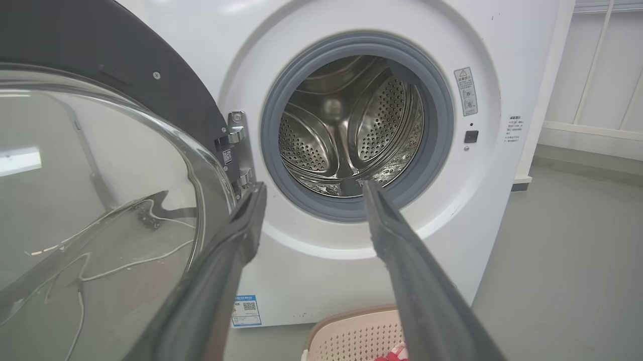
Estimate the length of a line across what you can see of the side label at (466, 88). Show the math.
True size: about 8.2 cm
Edges: (462, 69), (472, 114)
Apparent size = sqrt((472 - 462)^2 + (114 - 69)^2) = 46 px
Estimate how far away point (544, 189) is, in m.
1.204
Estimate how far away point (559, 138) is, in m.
1.603
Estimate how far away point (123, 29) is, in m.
0.228
